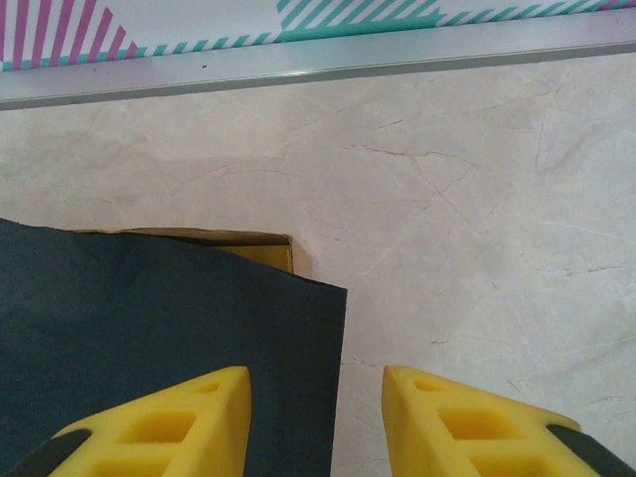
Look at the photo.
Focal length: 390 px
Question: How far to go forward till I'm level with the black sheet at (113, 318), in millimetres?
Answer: 47

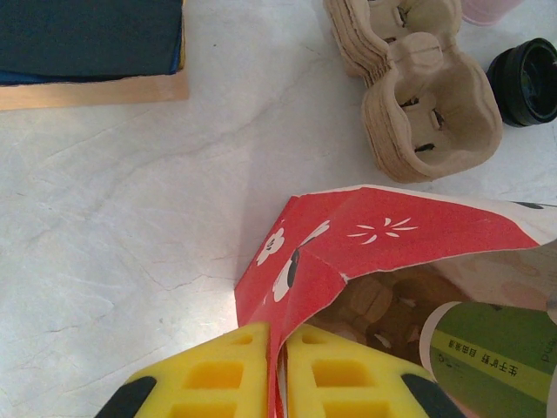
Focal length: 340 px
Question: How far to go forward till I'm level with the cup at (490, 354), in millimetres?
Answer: 60

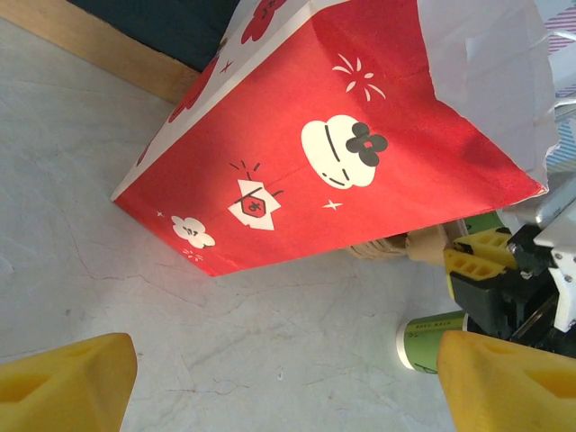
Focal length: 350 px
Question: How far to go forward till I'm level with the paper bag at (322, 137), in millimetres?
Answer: 84

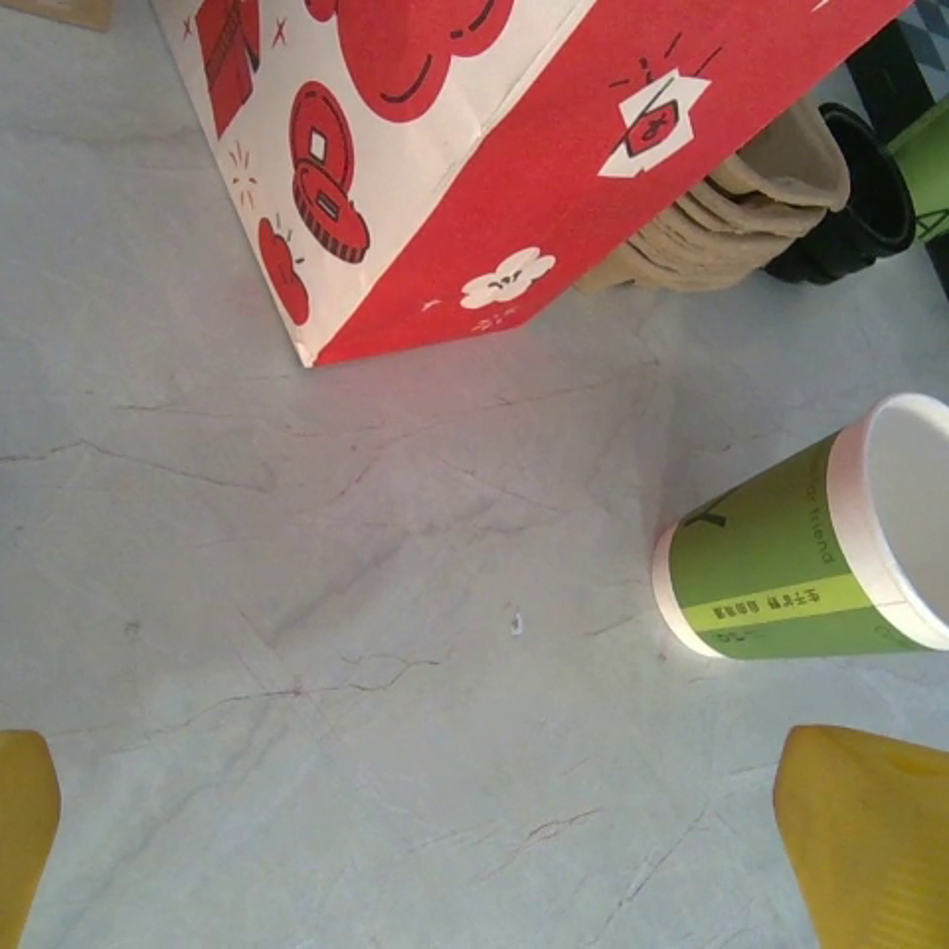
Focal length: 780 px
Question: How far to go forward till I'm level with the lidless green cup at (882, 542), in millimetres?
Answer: 126

